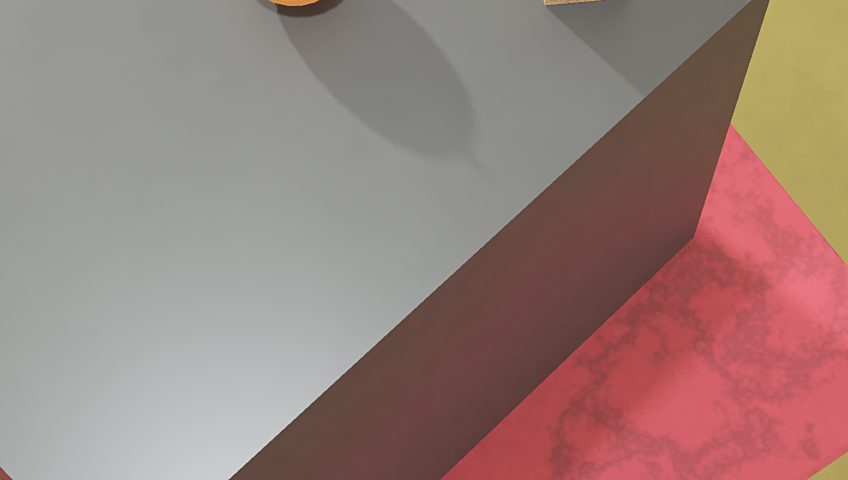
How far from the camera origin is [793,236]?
147.9 cm

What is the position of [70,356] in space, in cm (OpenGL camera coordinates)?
(-18.4, -6.1, -104.8)

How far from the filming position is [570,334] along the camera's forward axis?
54.81 inches

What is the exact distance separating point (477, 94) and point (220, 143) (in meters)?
0.144

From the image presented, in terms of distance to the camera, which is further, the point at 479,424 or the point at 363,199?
the point at 479,424

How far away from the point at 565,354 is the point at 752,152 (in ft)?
0.729

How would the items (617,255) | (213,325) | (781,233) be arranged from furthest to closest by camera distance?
(781,233)
(617,255)
(213,325)

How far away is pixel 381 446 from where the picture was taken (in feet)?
3.974

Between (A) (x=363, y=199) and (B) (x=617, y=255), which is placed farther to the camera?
(B) (x=617, y=255)

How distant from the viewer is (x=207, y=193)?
1.086m

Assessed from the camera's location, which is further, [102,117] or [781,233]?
[781,233]

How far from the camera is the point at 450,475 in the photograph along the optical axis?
140.3 centimetres

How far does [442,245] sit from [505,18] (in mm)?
144

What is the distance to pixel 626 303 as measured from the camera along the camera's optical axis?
57.35 inches

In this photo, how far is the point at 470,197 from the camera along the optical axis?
1087mm

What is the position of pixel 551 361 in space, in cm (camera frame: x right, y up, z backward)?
(8.9, -8.5, -140.7)

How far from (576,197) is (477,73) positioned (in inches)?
3.74

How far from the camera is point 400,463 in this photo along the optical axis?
1.279 metres

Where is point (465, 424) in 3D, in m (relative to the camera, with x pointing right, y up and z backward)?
(0.028, -0.123, -1.341)

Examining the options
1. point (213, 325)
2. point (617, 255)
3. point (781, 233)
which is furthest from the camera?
point (781, 233)

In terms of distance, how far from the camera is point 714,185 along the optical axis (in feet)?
4.907

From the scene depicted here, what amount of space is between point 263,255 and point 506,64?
0.576 ft

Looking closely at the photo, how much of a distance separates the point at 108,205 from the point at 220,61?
105 millimetres
